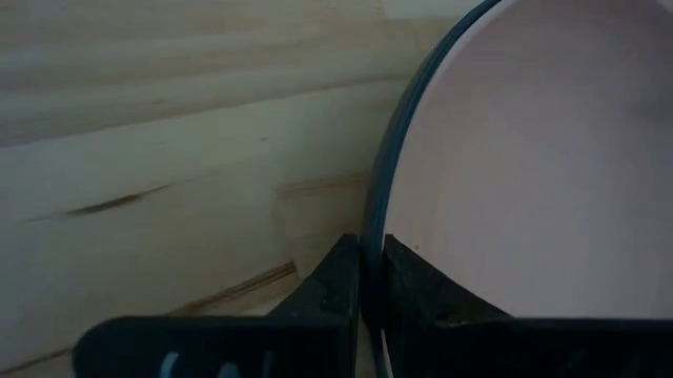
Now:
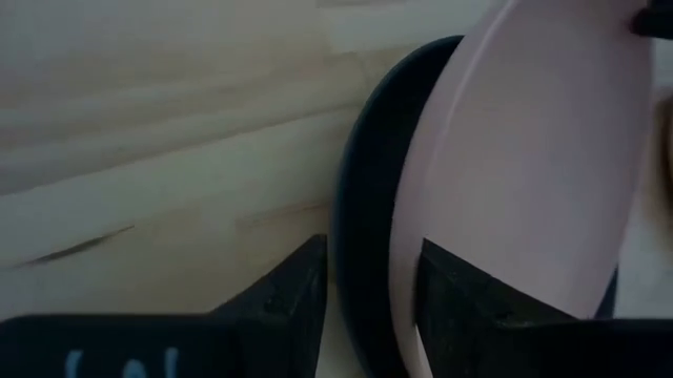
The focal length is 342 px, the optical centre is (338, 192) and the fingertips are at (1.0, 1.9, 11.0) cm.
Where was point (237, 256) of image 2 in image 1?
[271, 228]
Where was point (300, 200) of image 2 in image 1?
[338, 173]
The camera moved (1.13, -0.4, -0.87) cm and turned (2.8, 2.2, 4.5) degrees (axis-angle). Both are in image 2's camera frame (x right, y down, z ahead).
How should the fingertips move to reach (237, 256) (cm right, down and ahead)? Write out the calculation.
Match in image 1: (271, 228)
Lens distortion: small
With the camera's turn undone = (271, 228) rotated by (-2.8, -2.2, -4.5) degrees = (261, 251)
Disparity in x = 261 - 237 = 24 px
Pixels from centre = 261 - 338 = -77 px
Depth = (focal length * move right - pixels from centre * move ahead) / disparity = (342 * 1.13 - (-77) * (-0.87)) / 24 = (386.46 - 66.99) / 24 = 319.47 / 24 = 13.3 cm
Right of the camera = (x - centre x) * depth / focal length = (237 - 338) * 13.3 / 342 = -3.9 cm
Down from the camera = (y - centre y) * depth / focal length = (256 - 192) * 13.3 / 342 = 2.5 cm
Offset = (right, down, depth) - fingertips = (-3.9, 2.5, 13.3) - (1.0, 1.9, 11.0) = (-4.9, 0.6, 2.3) cm
Between the fingers? no
